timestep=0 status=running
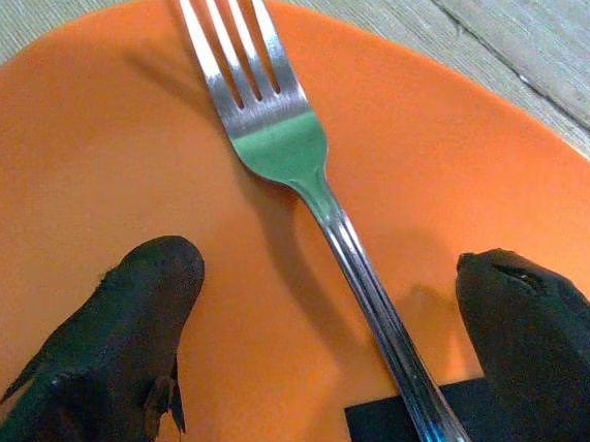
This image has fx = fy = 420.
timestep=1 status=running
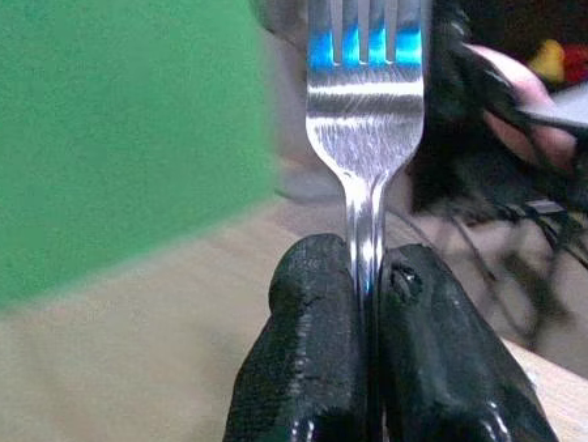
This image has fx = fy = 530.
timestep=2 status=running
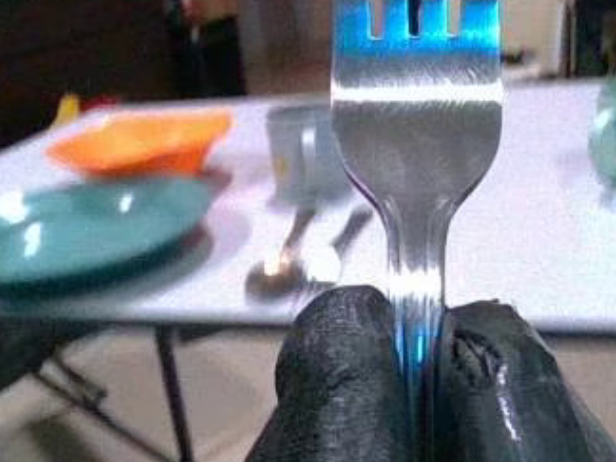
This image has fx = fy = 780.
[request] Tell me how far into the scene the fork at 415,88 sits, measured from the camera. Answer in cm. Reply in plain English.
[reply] Somewhere near 11.4 cm.
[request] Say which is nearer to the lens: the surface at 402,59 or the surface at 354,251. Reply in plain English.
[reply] the surface at 402,59
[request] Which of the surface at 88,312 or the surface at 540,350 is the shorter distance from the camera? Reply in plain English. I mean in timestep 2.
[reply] The surface at 540,350 is nearer the lens.
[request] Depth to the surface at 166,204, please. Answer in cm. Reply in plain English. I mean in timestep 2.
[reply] About 68.3 cm from the camera.
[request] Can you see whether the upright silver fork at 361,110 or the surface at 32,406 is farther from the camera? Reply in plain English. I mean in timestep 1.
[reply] It's the surface at 32,406.
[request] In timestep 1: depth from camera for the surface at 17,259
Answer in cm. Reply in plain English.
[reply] It's 38.6 cm away.
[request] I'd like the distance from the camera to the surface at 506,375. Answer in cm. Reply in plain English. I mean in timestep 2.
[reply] Roughly 7.3 cm.
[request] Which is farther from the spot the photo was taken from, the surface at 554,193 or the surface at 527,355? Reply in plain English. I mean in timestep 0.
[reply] The surface at 554,193 sits farther back.
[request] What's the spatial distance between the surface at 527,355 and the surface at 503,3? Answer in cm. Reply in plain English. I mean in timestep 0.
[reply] Best guess: 13.6 cm.
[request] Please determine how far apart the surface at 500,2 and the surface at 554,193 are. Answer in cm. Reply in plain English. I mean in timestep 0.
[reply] approx 7.9 cm
